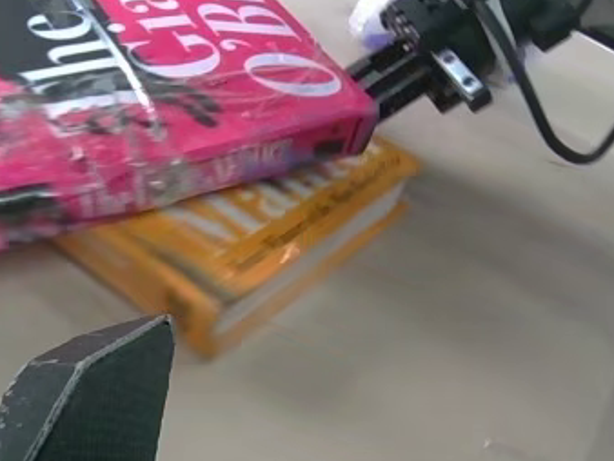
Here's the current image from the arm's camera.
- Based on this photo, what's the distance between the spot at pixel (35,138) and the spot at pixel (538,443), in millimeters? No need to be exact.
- 216 millimetres
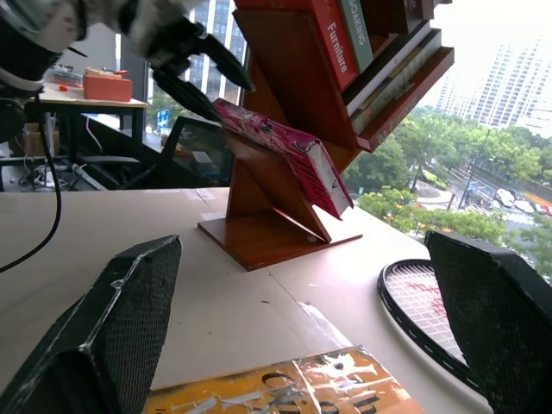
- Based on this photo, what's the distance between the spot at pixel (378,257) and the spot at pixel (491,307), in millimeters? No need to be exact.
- 485 millimetres
